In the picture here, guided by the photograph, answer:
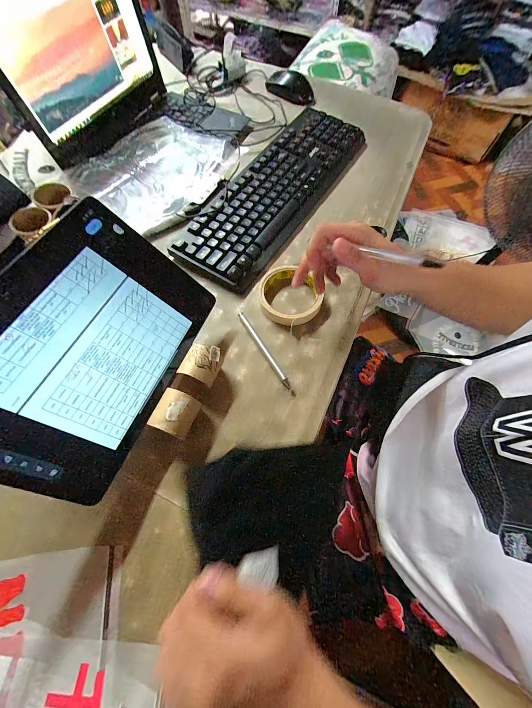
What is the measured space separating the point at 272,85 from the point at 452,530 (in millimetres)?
873

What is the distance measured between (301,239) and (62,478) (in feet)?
1.43

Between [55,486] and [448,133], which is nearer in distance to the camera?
[55,486]

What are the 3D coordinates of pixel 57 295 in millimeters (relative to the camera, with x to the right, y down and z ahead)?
(-187, -53, 236)

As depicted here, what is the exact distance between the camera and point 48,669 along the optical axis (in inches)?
8.87

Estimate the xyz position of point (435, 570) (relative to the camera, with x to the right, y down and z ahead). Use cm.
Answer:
(19.4, 24.9, 30.2)

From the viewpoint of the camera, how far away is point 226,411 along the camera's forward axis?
1.043ft

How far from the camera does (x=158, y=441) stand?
296 mm

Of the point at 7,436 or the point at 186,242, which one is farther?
the point at 186,242

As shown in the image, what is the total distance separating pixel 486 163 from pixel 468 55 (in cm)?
63.2

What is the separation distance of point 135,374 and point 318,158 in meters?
0.49

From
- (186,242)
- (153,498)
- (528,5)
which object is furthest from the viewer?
(528,5)

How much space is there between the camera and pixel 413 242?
1.47m

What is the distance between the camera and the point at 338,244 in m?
0.24

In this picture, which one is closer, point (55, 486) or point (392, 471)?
point (55, 486)

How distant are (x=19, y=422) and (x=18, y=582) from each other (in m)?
0.17

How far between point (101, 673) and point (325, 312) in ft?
1.40

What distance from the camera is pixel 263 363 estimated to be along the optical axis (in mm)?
341

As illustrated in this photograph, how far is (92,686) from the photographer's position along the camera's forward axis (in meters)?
0.22

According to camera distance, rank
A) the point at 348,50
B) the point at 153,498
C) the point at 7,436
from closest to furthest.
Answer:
the point at 7,436, the point at 153,498, the point at 348,50

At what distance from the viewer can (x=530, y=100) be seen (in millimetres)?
1556

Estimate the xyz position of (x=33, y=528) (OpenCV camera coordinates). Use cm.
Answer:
(-23.6, 17.8, 26.7)

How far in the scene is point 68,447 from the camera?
231mm
